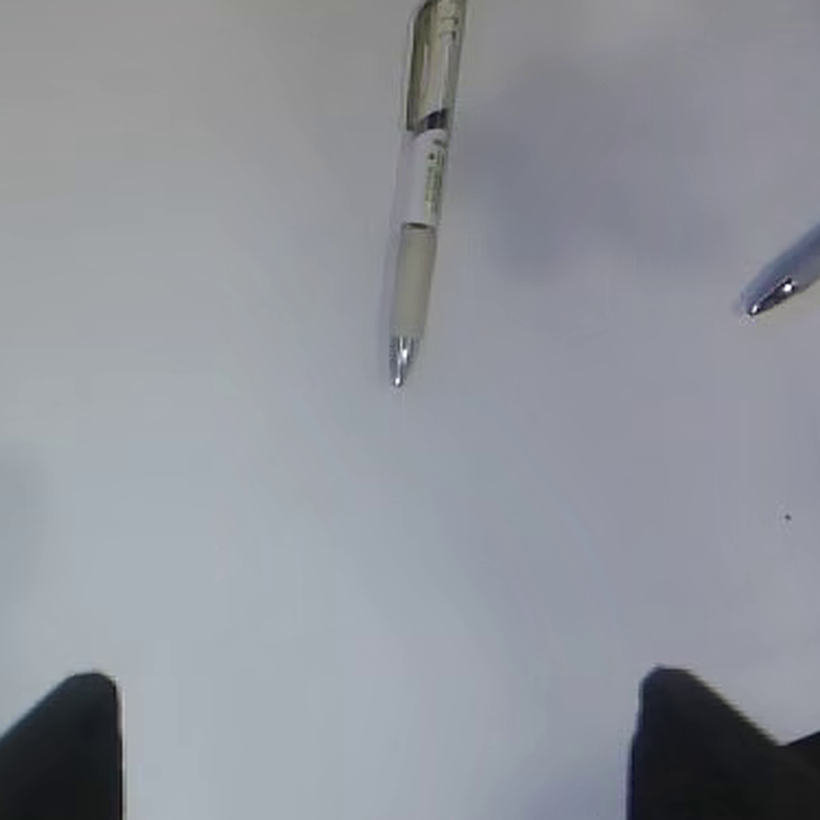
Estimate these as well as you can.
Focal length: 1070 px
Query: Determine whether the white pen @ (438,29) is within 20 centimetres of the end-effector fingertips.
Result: No.
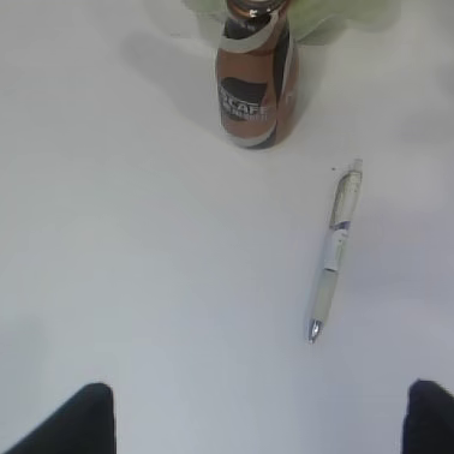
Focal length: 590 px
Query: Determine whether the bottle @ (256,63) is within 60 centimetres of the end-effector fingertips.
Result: Yes.
